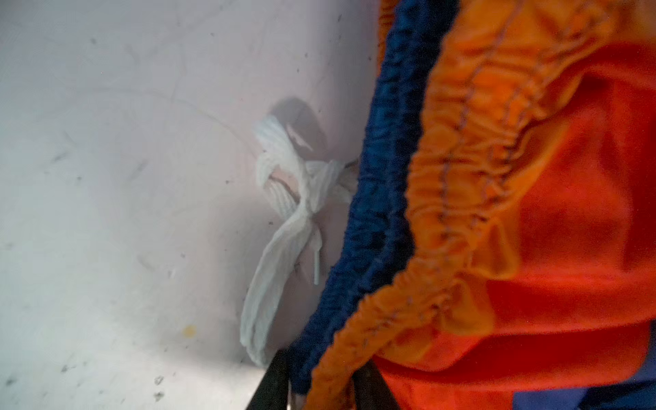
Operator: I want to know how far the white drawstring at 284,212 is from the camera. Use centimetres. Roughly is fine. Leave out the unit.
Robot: 8
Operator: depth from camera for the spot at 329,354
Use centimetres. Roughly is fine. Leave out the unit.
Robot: 7
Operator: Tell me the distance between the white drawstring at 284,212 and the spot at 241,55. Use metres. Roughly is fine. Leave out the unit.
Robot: 0.05
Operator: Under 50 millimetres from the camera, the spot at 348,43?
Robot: no
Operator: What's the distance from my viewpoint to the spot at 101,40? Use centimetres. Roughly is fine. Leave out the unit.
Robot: 6
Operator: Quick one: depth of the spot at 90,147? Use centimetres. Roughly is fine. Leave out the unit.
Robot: 7
